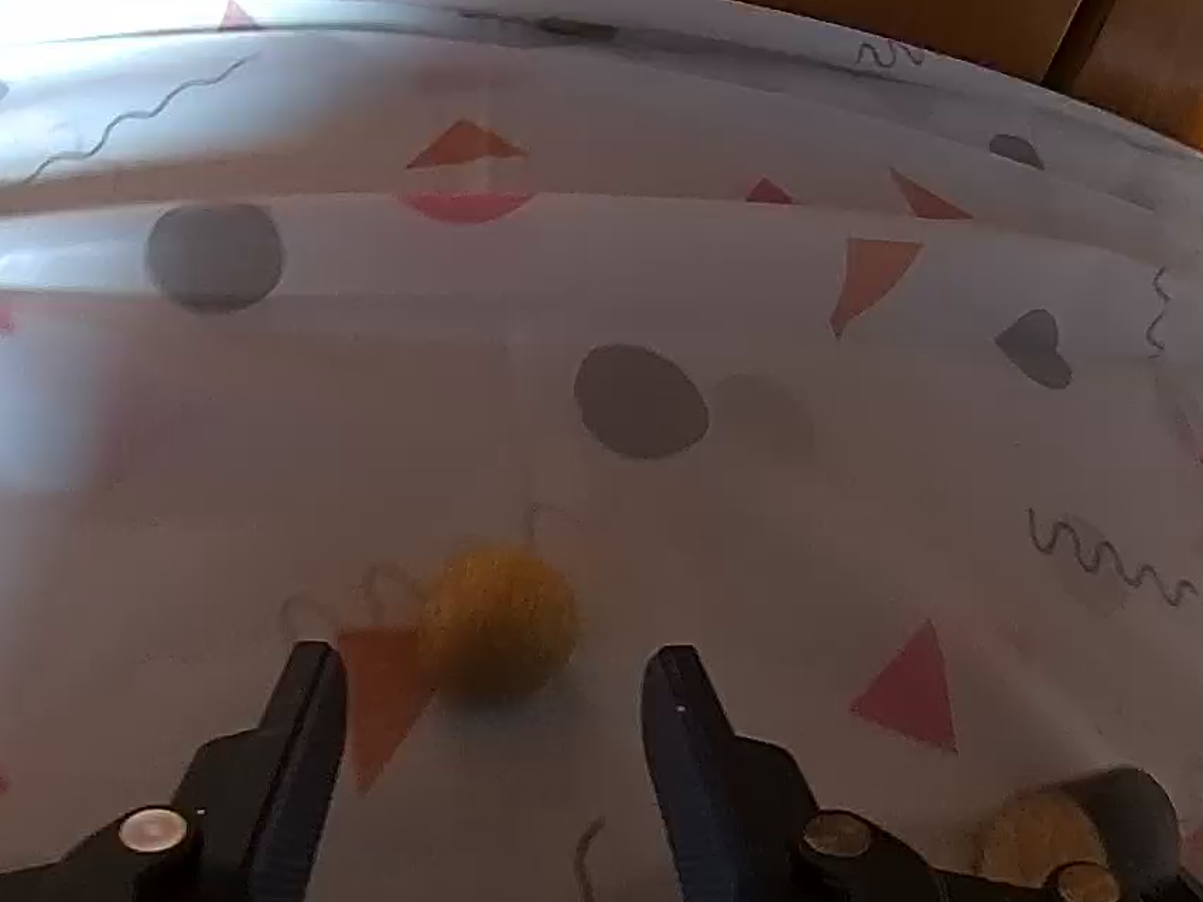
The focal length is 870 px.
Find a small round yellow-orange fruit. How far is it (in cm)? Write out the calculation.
Pixel: (501, 608)
Opposite edges: (419, 623), (577, 623)
Apparent size = 577 - 419 = 158 px
Physical size: about 2.7 cm
Distance = focal length * physical size / apparent size = 870 * 2.7 / 158 = 14.9 cm
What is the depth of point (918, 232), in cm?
21.2
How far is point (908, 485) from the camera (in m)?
0.190
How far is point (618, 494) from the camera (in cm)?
17.6
